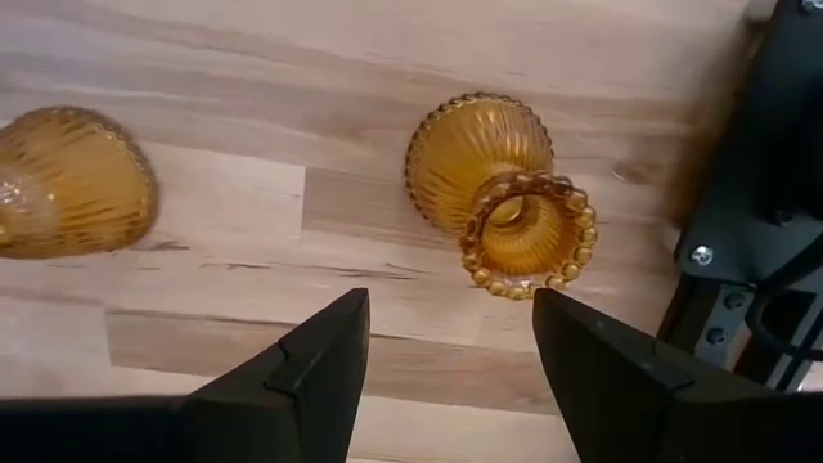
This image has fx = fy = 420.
Along its own axes, the gripper should go toward the amber ribbed holder at (x=79, y=188) by 14.9 cm left and 1.3 cm up.
Looking down the gripper's axis, the fingertips are behind the amber ribbed holder at (x=79, y=188) by 6.6 cm.
